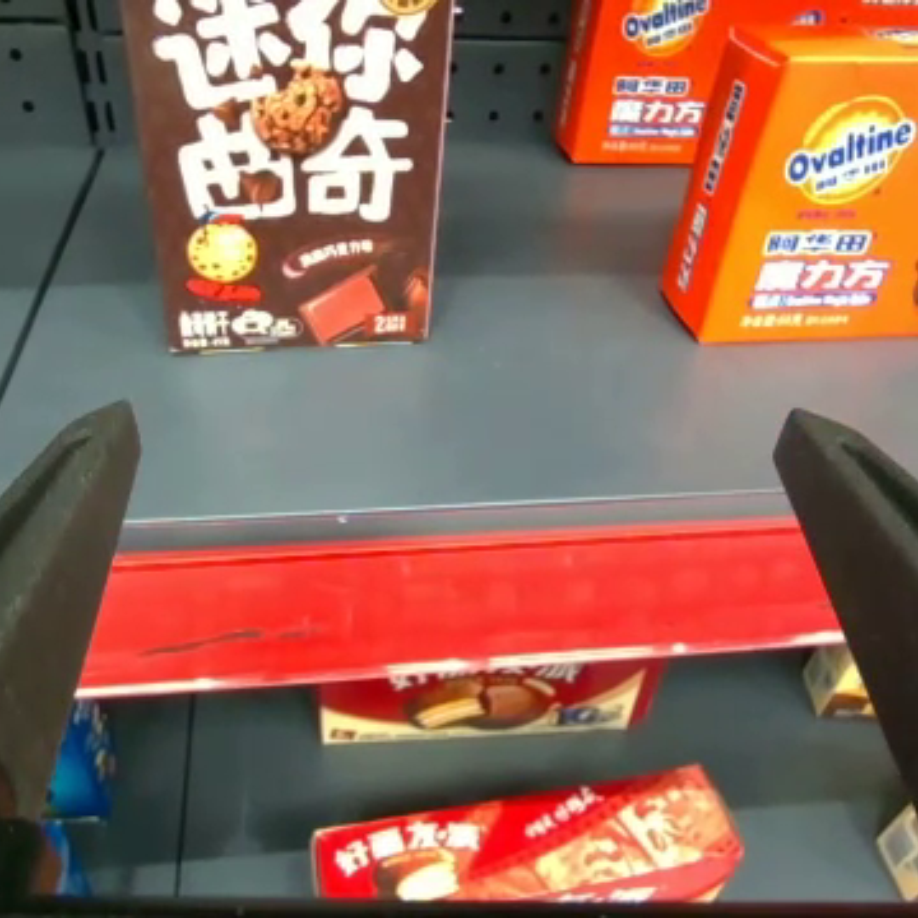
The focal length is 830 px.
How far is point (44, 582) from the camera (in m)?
0.09
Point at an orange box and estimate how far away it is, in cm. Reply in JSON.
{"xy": [906, 179], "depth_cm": 28.2}
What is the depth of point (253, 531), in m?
0.23
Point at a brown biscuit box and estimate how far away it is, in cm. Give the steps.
Pixel: (286, 164)
Opposite edges: (146, 177), (439, 177)
Span in the image = 439 - 146 = 293 px
Actual span ~ 9.5 cm
Distance from the camera = focal length * actual span / span in the image = 830 * 9.5 / 293 = 26.9 cm
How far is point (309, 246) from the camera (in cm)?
28.2
